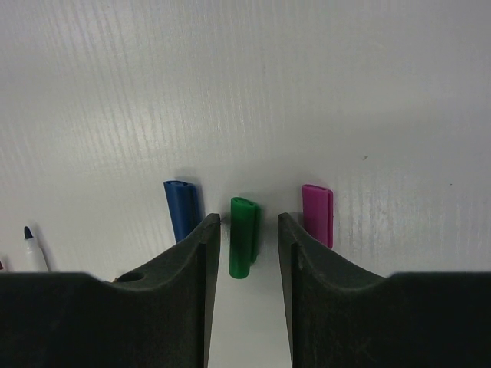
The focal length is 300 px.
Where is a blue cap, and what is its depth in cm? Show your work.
Location: (181, 209)
Opposite edges: (169, 212), (199, 206)
Apparent span = √((199 − 169)² + (212 − 206)²) = 31 px
Real span ≈ 1.5 cm
Distance = focal length × real span ÷ apparent span = 300 × 1.5 ÷ 31 = 14.5 cm
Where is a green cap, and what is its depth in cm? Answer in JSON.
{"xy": [245, 246], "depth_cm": 15.0}
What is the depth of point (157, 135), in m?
0.146
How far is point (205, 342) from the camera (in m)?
0.101
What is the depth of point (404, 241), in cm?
14.7
